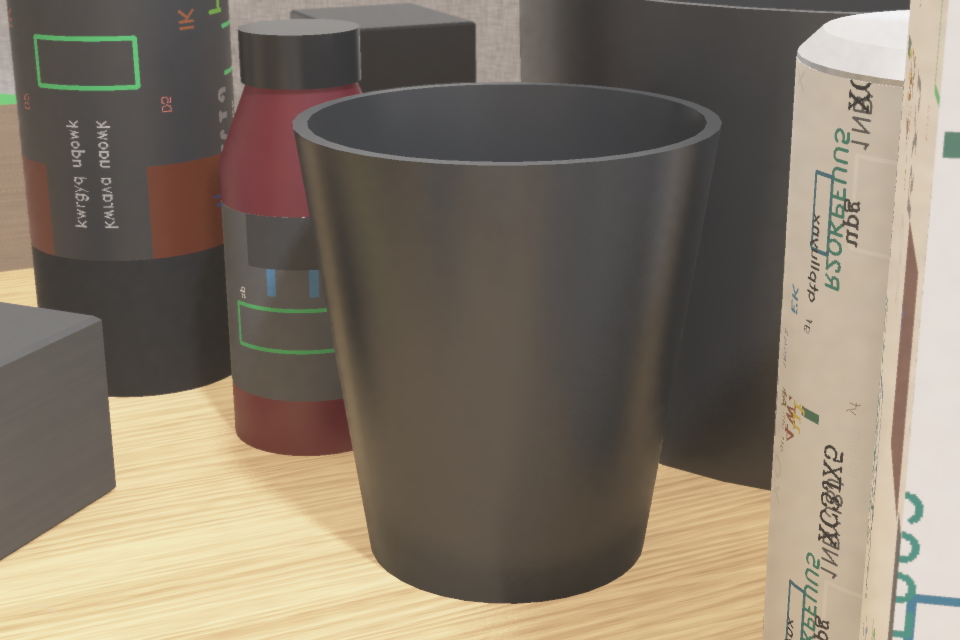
- From where this photo was taken, how far away is the spot at 59,165, in mm?
- 419 millimetres
- Depth estimate for the cup near 507,319, please. Answer in mm.
- 294 millimetres
- Need the farther of the spot at 204,420 and the spot at 59,524 from the camera.
- the spot at 204,420
